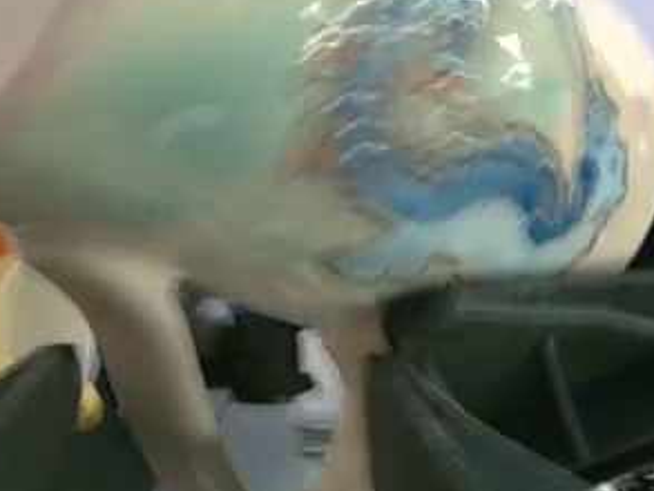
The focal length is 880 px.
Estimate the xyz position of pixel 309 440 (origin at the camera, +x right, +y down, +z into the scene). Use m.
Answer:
(-0.021, 0.217, 0.975)

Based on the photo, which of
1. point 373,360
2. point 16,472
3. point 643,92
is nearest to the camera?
point 16,472

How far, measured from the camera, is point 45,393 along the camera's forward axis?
12.7cm

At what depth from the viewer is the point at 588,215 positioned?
156 millimetres

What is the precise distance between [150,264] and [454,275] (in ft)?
0.160

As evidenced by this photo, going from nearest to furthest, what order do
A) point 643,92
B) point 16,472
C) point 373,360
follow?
point 16,472, point 373,360, point 643,92

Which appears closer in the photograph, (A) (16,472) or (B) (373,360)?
(A) (16,472)

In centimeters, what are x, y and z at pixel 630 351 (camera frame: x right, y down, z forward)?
(6.1, 2.2, 18.3)

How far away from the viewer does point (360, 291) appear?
0.133 metres

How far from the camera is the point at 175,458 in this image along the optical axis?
0.138 metres

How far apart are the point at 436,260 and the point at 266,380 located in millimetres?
582

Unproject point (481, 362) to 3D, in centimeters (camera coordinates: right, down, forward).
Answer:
(2.7, 2.1, 15.7)

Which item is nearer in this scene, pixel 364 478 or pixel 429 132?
pixel 429 132

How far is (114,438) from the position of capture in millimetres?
659

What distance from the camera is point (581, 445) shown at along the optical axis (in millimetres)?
184

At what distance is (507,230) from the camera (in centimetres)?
14.1

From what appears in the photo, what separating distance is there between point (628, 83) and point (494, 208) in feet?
0.152

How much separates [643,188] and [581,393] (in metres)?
0.045

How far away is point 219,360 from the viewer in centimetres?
71.9

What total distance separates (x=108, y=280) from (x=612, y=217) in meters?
0.093

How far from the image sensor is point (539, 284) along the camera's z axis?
0.499 ft

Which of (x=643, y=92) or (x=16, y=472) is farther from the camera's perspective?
(x=643, y=92)
